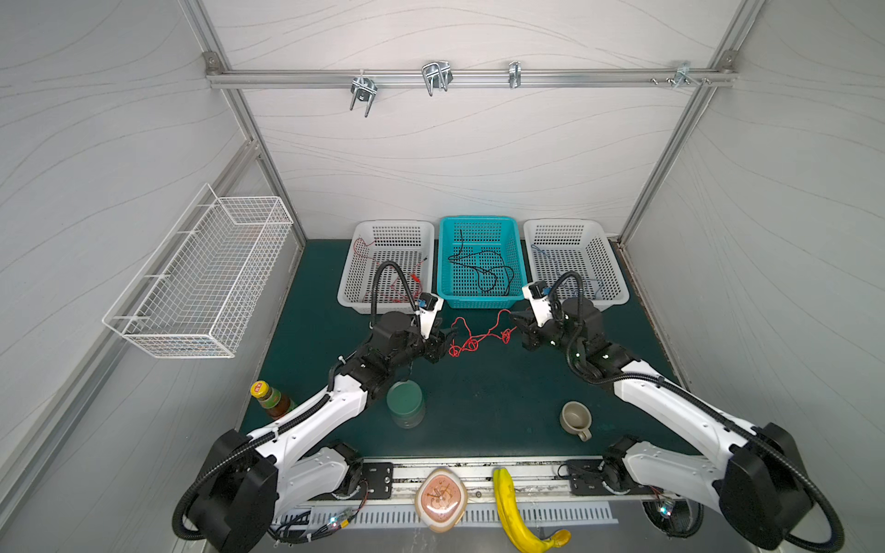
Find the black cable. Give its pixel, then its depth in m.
(510, 274), 1.107 m
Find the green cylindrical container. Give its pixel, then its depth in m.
(404, 393), 0.769 m
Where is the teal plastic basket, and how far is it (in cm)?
(480, 263), 117.5 cm
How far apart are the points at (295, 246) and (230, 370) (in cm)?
51.4
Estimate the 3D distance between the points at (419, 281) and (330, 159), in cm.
47.2
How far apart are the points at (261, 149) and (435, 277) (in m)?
0.617
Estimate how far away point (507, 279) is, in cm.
111.5
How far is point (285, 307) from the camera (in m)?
1.057
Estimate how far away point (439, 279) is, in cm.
100.0
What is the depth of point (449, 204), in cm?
120.7
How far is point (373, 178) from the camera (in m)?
1.096
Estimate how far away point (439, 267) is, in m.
1.029
